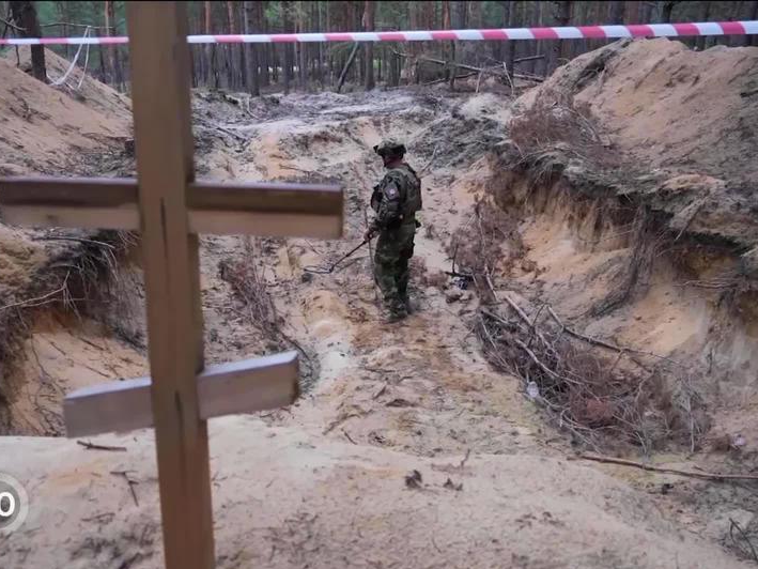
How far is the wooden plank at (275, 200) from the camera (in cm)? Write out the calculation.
Endpoints: (187, 197), (343, 199)
True span ≈ 39.5 cm
Span in pixels = √((343 - 187)² + (199 - 197)²) = 156 px
Focal length ≈ 660 px
Distance = focal length · true span / span in pixels = 660 · 39.5 / 156 = 167.1 cm
